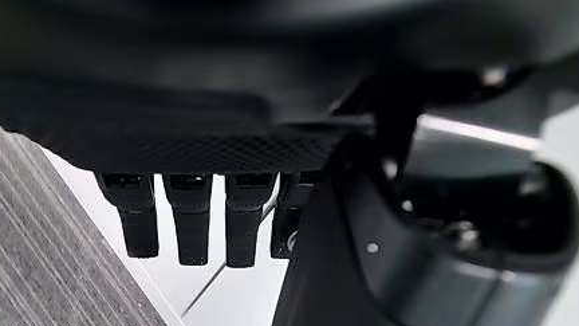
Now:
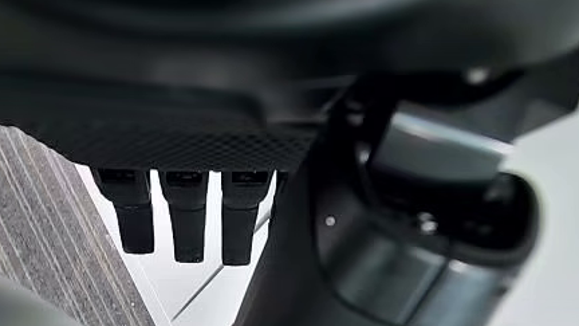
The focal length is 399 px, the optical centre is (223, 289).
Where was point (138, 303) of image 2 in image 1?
[146, 304]
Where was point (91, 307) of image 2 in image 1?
[100, 315]
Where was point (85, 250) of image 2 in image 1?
[84, 258]
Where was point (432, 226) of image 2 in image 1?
on the gripper
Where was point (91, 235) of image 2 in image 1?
[87, 242]
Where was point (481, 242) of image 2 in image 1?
on the gripper
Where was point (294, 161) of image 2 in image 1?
on the gripper
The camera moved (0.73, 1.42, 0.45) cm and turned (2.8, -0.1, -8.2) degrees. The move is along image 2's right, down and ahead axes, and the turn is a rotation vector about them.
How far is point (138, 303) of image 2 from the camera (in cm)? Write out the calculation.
In image 1: (146, 304)
Lens distortion: small
Without the rotation = (146, 304) rotated by (-2.8, 0.1, 8.2) degrees = (144, 312)
Shift in y = 312 − 303 = 9 px, too small to triangulate
Estimated depth ≈ 64.7 cm
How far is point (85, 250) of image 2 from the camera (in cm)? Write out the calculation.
In image 1: (84, 258)
Lens distortion: small
Without the rotation = (84, 258) rotated by (-2.8, 0.1, 8.2) degrees = (90, 258)
Shift in y = 258 − 250 = 8 px, too small to triangulate
Estimated depth ≈ 64.4 cm
